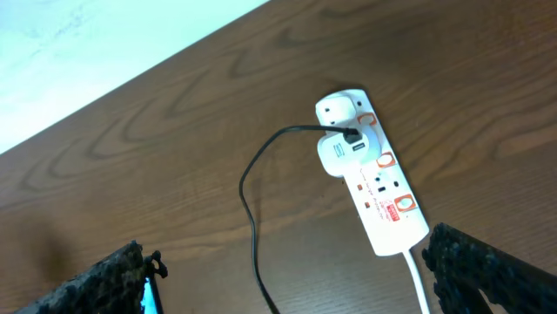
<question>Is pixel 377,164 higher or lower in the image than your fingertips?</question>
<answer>higher</answer>
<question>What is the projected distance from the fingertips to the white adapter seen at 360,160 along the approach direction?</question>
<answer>8.6 inches</answer>
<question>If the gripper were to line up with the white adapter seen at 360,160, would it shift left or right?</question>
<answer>right</answer>
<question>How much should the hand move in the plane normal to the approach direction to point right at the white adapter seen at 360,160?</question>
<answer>right by 3.7 inches; down by 2.6 inches</answer>
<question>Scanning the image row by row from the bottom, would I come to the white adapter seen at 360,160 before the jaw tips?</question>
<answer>no</answer>
